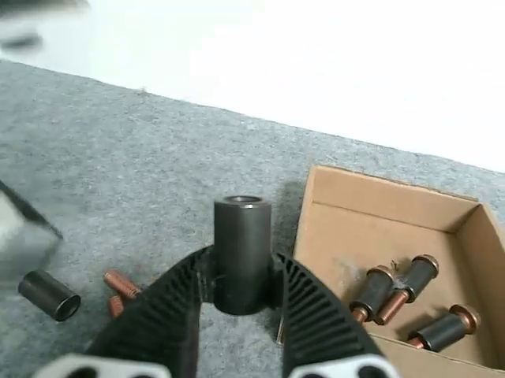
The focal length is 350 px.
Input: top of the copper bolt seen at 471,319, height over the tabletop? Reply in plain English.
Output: It reaches 1.8 cm.
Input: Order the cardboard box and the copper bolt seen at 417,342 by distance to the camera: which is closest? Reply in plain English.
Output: That would be the copper bolt.
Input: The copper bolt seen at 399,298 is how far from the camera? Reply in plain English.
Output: About 24.7 cm from the camera.
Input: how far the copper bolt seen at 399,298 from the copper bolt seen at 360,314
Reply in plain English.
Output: They're about 3.3 cm apart.
